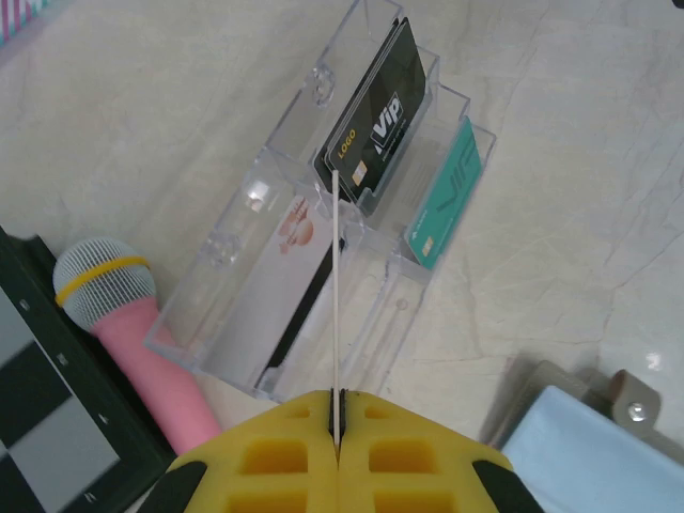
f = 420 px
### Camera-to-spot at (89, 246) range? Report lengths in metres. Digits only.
0.235

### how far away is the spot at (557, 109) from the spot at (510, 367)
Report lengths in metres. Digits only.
0.187

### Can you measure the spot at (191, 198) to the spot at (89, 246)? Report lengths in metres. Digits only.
0.075

